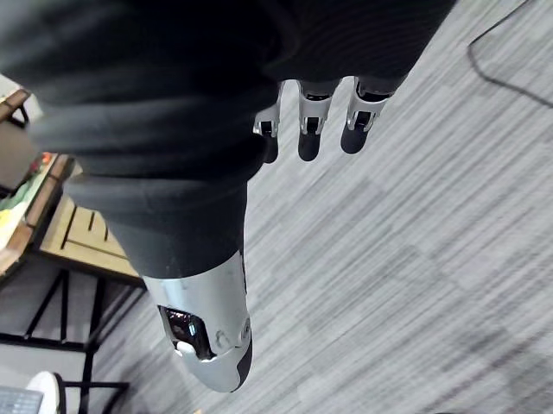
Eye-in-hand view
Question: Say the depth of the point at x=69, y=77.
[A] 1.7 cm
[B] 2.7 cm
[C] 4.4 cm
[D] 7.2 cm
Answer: C

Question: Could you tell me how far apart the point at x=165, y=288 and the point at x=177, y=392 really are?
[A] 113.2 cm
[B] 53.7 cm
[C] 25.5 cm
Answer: A

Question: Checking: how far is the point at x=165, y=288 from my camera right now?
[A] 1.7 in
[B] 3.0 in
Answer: B

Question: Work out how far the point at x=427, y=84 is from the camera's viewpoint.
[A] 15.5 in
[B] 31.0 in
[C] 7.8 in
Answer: B

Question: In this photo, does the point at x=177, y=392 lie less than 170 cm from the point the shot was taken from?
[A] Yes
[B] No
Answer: A

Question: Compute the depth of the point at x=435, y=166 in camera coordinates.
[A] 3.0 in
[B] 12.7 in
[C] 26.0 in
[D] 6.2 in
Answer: C

